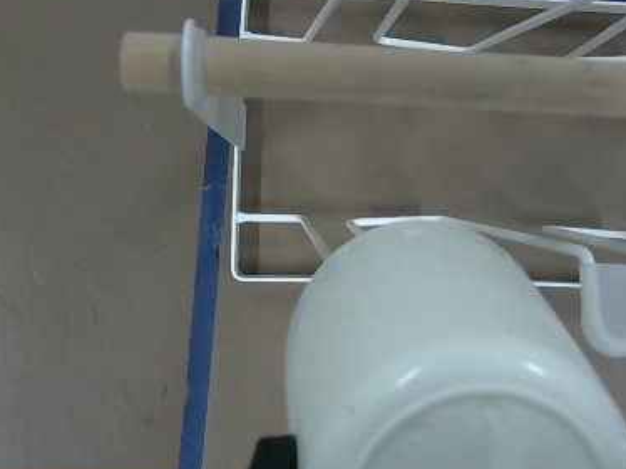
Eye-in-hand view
In terms of depth, which comes first from the camera: the surface at <502, 270> or the surface at <312, 196>? Tell me briefly.
Answer: It looks like the surface at <502, 270> is nearer.
Tell me the distance between the camera and the surface at <277, 253>. Tell me briefly.
Answer: Around 35 centimeters.
What depth would a depth sensor at the camera report for the surface at <382, 2>? Tell me briefly.
Answer: That's 35 centimeters.
